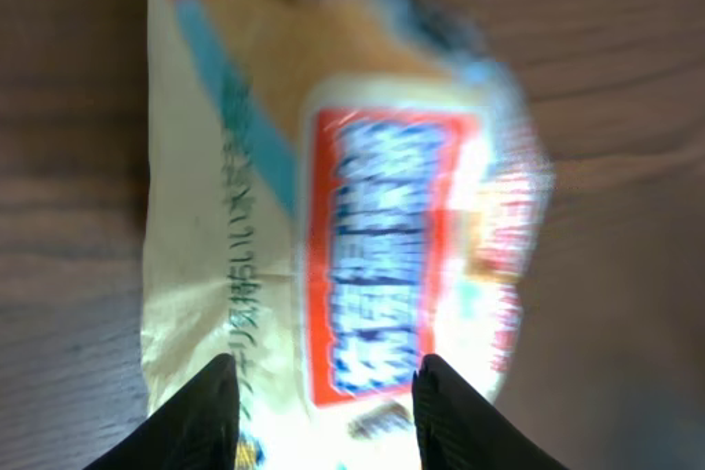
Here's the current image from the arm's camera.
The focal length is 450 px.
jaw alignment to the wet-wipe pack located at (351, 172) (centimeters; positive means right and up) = (+0.9, +3.1)
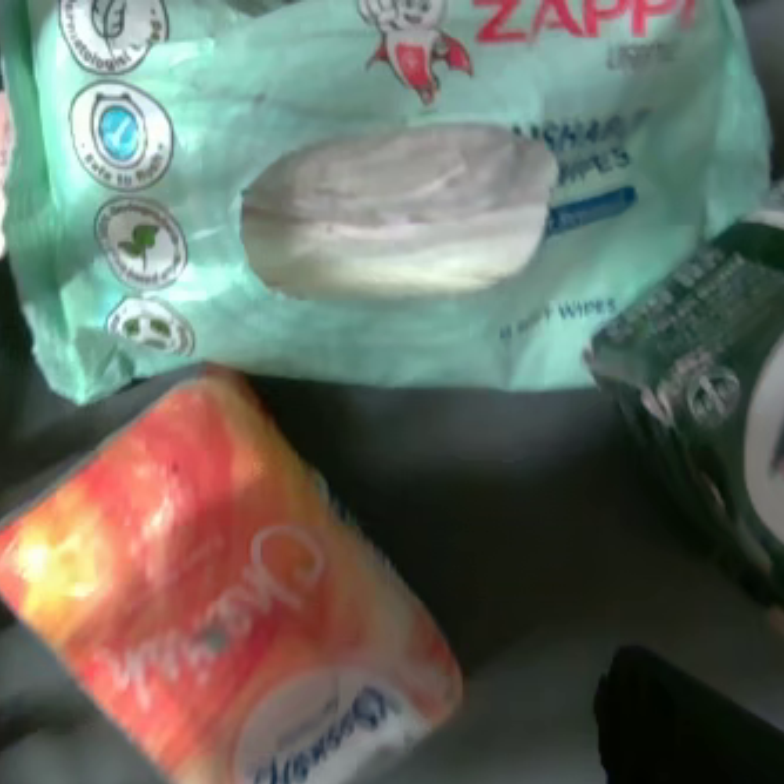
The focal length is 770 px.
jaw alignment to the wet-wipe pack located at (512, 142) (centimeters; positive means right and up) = (+3.1, +6.1)
